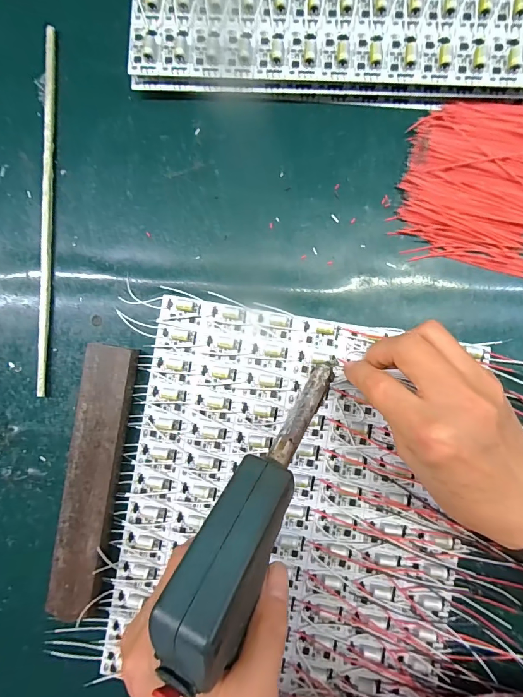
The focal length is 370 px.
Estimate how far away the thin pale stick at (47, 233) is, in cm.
28.3
